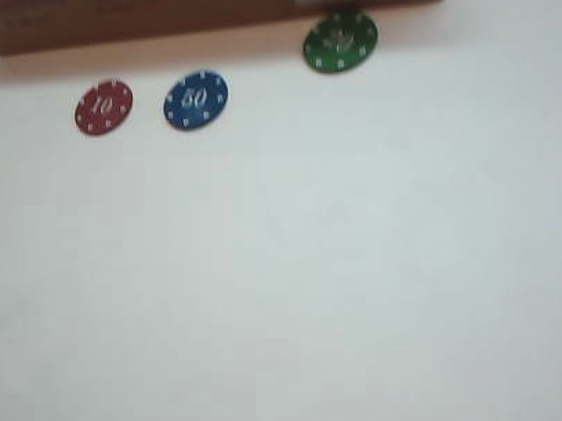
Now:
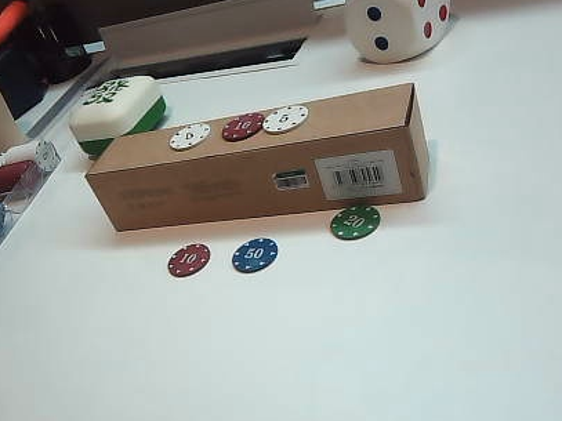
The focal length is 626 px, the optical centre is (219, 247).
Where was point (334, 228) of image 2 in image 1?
[309, 53]
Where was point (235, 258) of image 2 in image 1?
[168, 106]
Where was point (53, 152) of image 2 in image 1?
out of view
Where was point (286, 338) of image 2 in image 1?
[247, 244]
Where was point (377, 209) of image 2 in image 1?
[373, 17]
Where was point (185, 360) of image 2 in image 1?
[111, 275]
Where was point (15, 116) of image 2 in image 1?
out of view
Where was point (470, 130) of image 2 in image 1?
out of view
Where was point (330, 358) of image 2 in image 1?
[311, 278]
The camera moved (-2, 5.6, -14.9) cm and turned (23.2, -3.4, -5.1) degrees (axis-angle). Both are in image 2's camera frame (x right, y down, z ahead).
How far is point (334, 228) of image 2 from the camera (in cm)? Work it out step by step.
Same point in image 1: (309, 53)
Lens distortion: small
Corrected for the turn = (309, 53) rotated by (-23.2, 3.4, 5.1) degrees = (349, 322)
Disparity in y = 322 - 228 = 94 px
Pixels from centre = 322 - 247 = 75 px
Depth = (focal length * move down - pixels from centre * move ahead) / disparity = (626 * 5.6 - 75 * (-14.9)) / 94 = (3505.6 - (-1117.5)) / 94 = 4623.1 / 94 = 49.2 cm
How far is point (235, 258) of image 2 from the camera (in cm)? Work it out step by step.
Same point in image 1: (168, 106)
Lens distortion: small
Corrected for the turn = (168, 106) rotated by (-23.2, 3.4, 5.1) degrees = (207, 361)
Disparity in y = 361 - 258 = 103 px
Pixels from centre = 361 - 247 = 114 px
Depth = (focal length * move down - pixels from centre * move ahead) / disparity = (626 * 5.6 - 114 * (-14.9)) / 103 = (3505.6 - (-1698.6)) / 103 = 5204.2 / 103 = 50.5 cm
